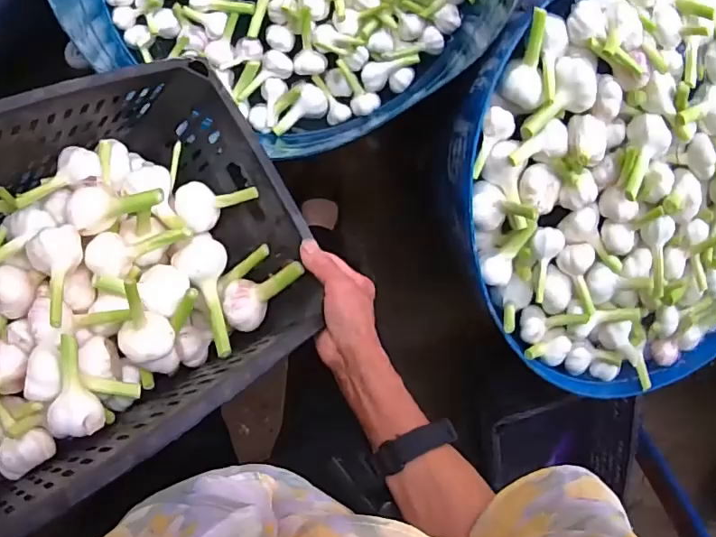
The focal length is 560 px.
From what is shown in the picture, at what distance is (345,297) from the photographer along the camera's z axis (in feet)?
1.621

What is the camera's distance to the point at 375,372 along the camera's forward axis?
466 mm

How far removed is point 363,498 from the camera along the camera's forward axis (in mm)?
419

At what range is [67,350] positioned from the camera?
1.387ft

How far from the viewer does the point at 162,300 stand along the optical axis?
50.9 cm

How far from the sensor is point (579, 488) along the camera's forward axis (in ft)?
1.061

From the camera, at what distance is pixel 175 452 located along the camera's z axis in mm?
639

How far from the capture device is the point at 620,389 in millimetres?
779

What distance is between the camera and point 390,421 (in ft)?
1.443
